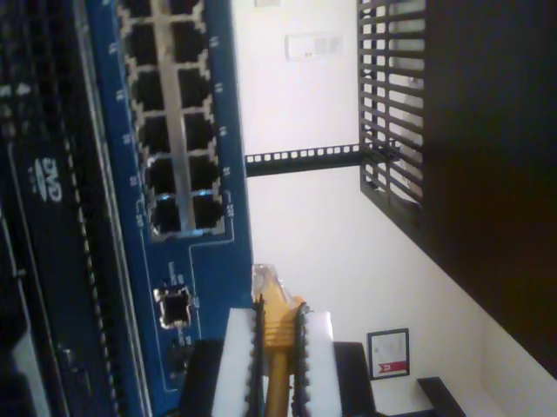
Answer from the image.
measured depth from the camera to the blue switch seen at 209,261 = 191 mm
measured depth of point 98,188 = 169 mm
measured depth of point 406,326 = 2984 mm
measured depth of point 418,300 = 2946 mm
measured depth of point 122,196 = 179 mm
